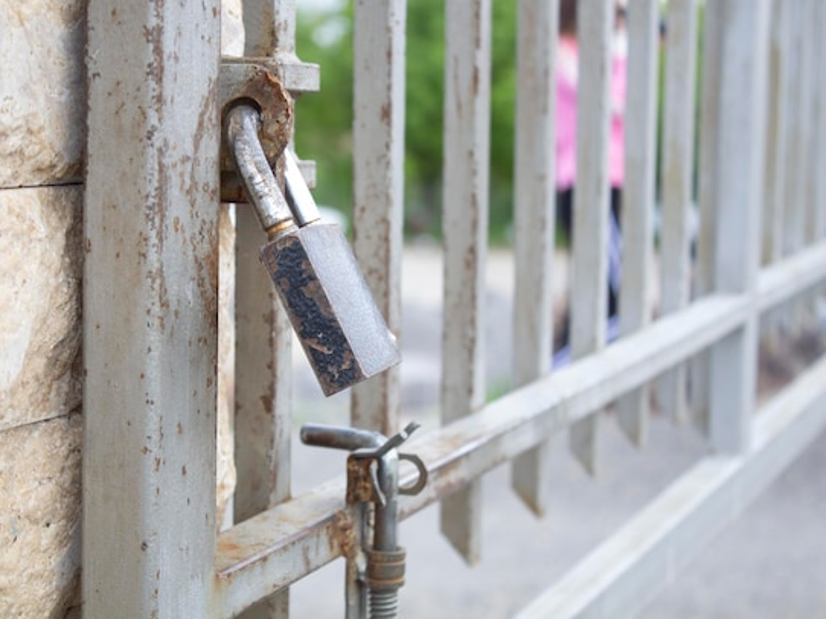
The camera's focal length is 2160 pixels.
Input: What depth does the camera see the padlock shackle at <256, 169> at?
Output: 728 mm.
